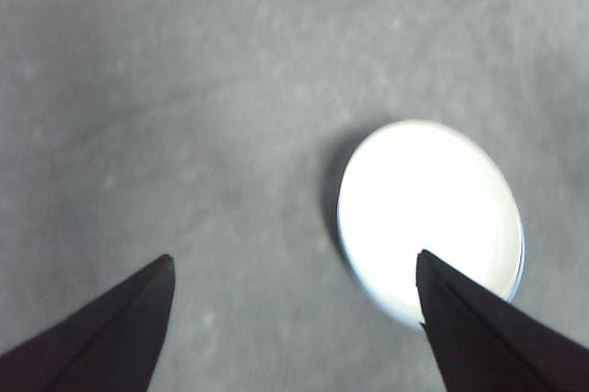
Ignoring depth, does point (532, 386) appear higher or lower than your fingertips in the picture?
lower

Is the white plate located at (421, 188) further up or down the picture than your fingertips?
up

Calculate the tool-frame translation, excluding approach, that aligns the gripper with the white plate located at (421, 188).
13.2 centimetres to the right, then 14.2 centimetres down

